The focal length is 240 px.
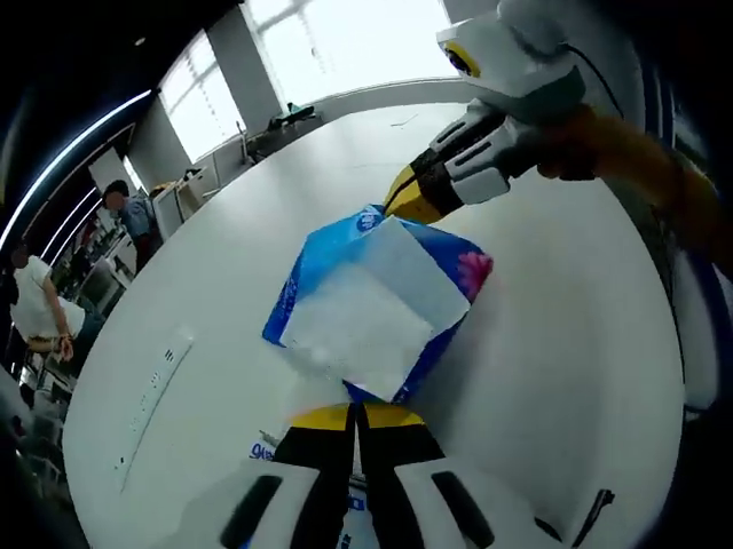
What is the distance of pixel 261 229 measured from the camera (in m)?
0.395

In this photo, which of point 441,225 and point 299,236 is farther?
point 299,236

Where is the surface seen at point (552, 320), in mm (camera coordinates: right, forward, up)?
(160, 157, -26)

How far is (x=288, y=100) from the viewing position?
77.08 inches

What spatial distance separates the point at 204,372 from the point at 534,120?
1.166 ft

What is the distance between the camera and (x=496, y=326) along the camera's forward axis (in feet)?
0.567

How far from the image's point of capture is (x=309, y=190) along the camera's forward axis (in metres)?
0.455

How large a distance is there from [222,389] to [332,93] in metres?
2.588

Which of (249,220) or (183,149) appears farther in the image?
(183,149)

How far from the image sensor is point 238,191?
25.91 inches

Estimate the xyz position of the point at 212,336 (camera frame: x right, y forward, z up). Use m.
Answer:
(-0.184, 0.249, -0.057)

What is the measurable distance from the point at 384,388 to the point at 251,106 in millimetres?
3269

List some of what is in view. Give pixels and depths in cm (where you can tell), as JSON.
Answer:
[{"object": "white table", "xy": [550, 343], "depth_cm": 14.7}, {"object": "blue tissue pack", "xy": [372, 303]}]

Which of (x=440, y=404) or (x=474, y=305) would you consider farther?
(x=474, y=305)

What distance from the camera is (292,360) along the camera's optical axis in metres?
0.202

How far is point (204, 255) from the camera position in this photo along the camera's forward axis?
0.411 m

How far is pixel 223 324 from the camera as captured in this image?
0.847 feet

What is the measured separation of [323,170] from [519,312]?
51.4 centimetres
